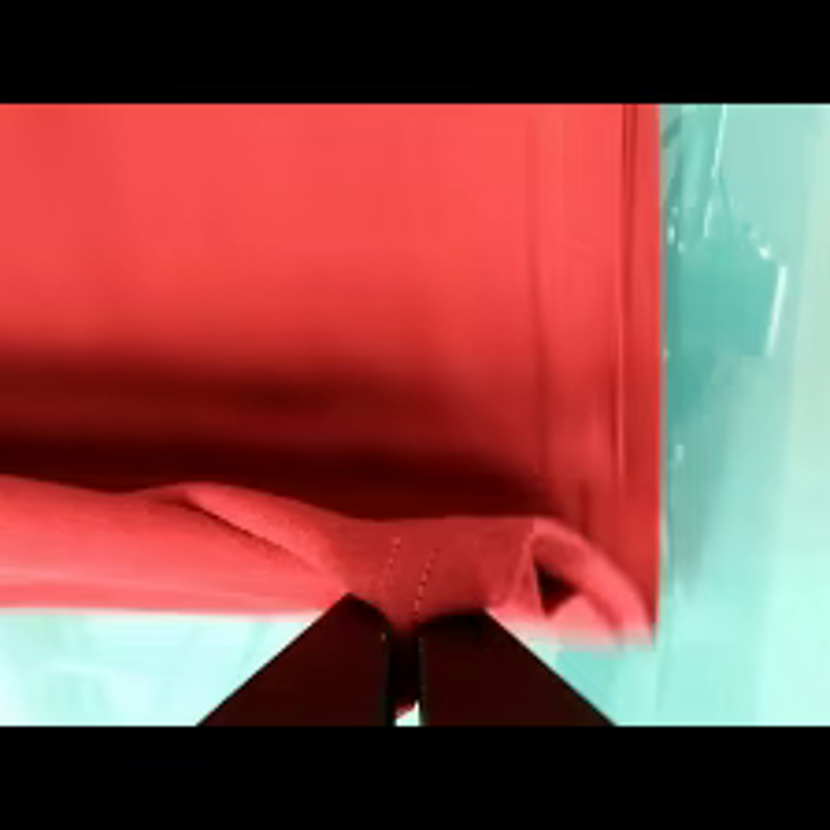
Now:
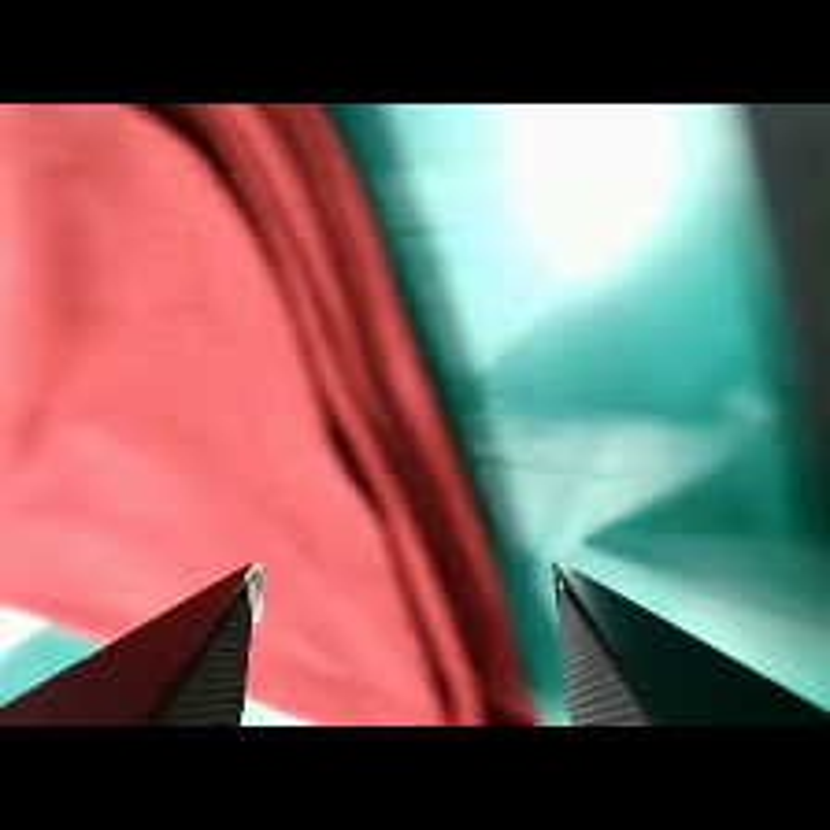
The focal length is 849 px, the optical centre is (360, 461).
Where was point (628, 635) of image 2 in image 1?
on the gripper
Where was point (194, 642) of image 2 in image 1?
on the gripper
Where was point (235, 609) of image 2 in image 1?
on the gripper
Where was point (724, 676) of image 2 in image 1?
on the gripper
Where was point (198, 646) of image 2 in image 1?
on the gripper
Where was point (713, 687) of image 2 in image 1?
on the gripper
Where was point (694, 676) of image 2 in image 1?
on the gripper
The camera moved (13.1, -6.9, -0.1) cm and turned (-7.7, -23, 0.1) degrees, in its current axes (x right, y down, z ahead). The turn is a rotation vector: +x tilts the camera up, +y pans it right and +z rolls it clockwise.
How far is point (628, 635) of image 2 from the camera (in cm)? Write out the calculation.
In image 1: it moves with the camera, so can't triangulate
Depth ≈ 13.7 cm
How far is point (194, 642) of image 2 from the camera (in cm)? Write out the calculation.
In image 1: it moves with the camera, so can't triangulate
Depth ≈ 12.9 cm
